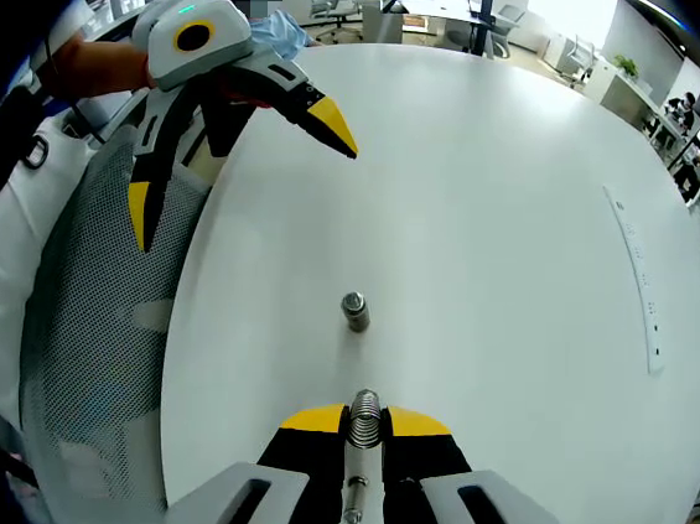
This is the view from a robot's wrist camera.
Say the depth of the spot at x=556, y=125. Give it in inches. Leave out the unit.
Answer: 12.8
Could you figure out which of the spot at x=333, y=338 and the spot at x=316, y=206 is farther away?
Answer: spot at x=316, y=206
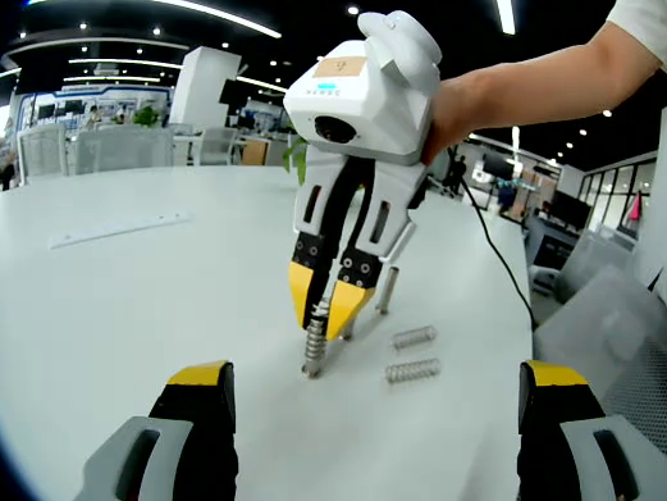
Say the depth of the spot at x=493, y=268. Give it in inches. Leave out the unit.
Answer: 21.7
Could you figure out which of the spot at x=186, y=118 and the spot at x=223, y=378 is farther away?
Answer: spot at x=186, y=118
